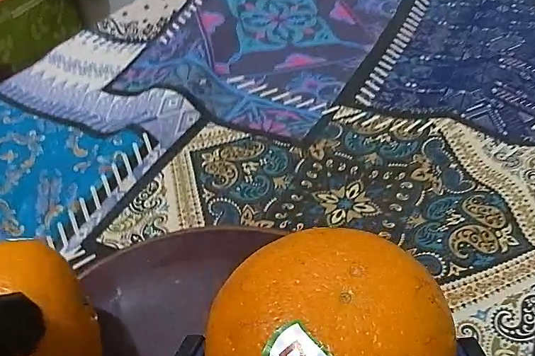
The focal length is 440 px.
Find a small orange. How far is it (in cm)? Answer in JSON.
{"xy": [330, 332], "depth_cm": 9.1}
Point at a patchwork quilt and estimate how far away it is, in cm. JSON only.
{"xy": [531, 138], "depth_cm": 26.0}
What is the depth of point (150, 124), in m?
0.262
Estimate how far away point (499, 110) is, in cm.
27.6
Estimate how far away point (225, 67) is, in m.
0.315
